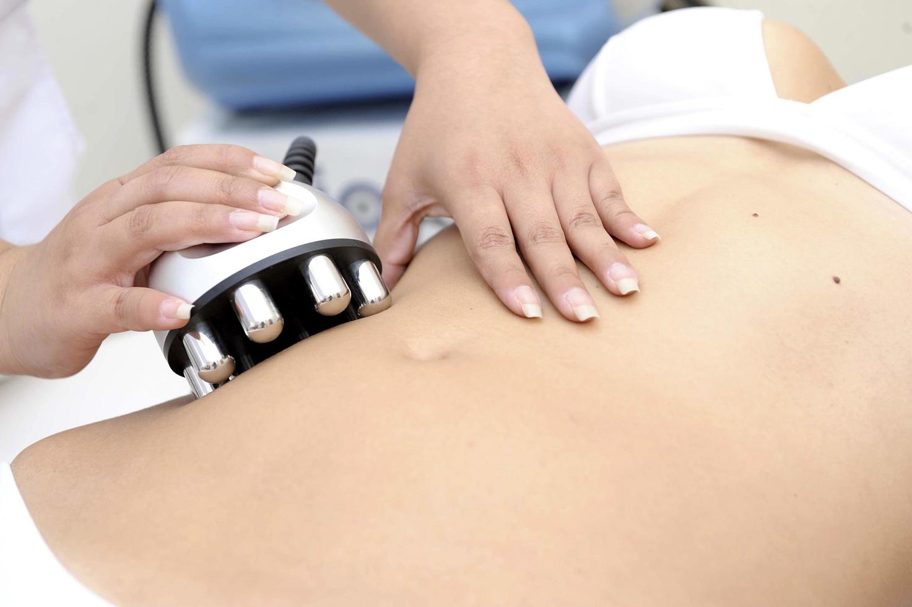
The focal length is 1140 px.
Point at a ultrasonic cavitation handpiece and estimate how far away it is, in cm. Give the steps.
Location: (269, 285)
Endpoints: (165, 356), (356, 225)
Size in the image = √((356 - 165)² + (356 - 225)²) = 232 px
Actual size ≈ 9.1 cm
Distance from the camera = focal length · actual size / size in the image = 1140 · 9.1 / 232 = 44.7 cm
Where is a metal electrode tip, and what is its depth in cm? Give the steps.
Location: (257, 312)
Endpoints: (243, 284), (271, 340)
Size in the image = √((271 - 243)² + (340 - 284)²) = 63 px
Actual size ≈ 2.4 cm
Distance from the camera = focal length · actual size / size in the image = 1140 · 2.4 / 63 = 43.4 cm
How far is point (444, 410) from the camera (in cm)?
41.8
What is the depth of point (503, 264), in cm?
49.0
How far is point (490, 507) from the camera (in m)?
0.390
